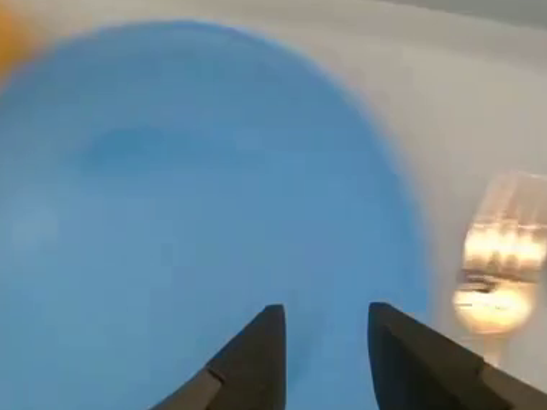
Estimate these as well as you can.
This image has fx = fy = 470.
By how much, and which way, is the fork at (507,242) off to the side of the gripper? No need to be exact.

right by 0.08m

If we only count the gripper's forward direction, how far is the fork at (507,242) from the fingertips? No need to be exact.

0.08m

